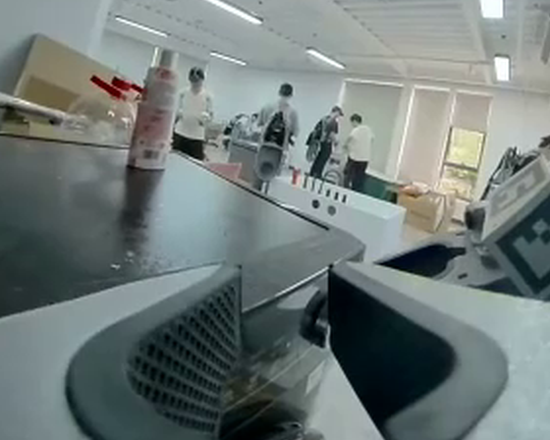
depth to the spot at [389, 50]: 375 cm
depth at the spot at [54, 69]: 99 cm
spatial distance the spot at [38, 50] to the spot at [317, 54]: 390 cm
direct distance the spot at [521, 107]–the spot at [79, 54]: 527 cm
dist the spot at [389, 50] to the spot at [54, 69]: 431 cm
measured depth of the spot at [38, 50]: 94 cm
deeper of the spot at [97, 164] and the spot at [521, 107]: the spot at [521, 107]
